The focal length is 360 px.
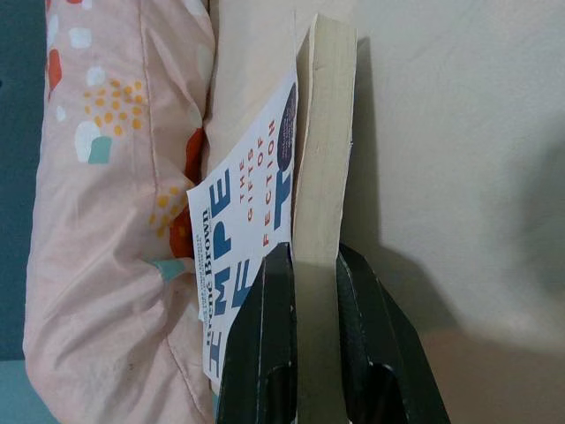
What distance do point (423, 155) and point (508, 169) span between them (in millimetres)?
24

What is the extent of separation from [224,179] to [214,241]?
4.1 centimetres

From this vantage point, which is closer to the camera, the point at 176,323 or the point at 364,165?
the point at 364,165

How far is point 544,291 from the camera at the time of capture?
0.071m

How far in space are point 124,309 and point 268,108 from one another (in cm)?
19.0

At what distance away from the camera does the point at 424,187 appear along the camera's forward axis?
9.6 cm

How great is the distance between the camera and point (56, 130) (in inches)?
11.88

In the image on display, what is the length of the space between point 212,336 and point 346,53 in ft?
0.590

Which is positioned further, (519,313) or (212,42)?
(212,42)

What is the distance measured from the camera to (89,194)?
10.68 inches

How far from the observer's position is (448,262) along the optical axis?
0.289ft

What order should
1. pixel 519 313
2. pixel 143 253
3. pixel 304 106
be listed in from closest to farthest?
pixel 519 313 < pixel 304 106 < pixel 143 253

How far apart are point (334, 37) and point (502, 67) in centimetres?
4.5

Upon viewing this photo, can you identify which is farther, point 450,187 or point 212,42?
point 212,42

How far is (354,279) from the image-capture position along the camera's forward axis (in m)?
0.082

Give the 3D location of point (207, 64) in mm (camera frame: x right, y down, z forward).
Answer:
(-71, -134, 333)

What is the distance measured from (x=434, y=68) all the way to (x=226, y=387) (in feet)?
0.307

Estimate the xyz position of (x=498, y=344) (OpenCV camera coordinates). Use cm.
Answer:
(4.7, 3.0, 7.8)

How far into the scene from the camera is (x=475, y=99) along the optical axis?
8.6cm

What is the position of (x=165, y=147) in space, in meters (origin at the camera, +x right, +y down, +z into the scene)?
(-0.097, -0.050, 0.296)

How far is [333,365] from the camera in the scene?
0.084 m

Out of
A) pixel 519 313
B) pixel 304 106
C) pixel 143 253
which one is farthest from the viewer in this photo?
pixel 143 253

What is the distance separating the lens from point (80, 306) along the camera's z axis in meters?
0.256
